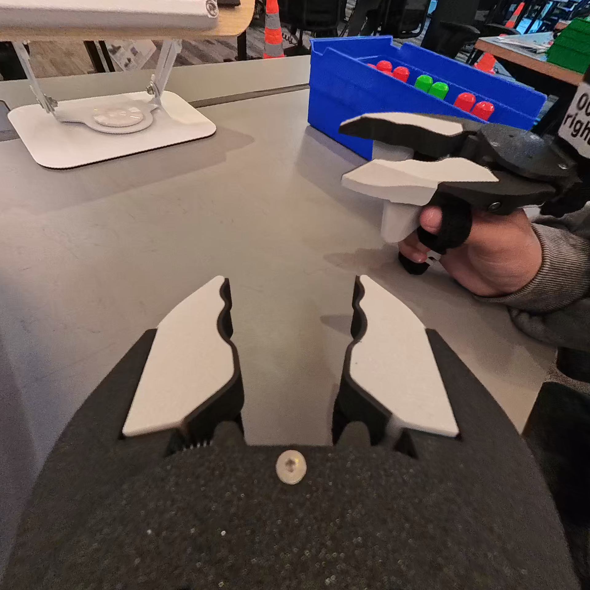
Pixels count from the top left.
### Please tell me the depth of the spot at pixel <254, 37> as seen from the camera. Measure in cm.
319.3

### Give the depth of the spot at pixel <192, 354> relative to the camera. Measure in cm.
7.9

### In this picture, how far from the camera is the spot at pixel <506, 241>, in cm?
18.3

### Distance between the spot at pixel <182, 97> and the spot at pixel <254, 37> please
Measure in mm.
4076

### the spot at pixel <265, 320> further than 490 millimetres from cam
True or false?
False

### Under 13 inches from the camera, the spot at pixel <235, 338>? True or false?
True

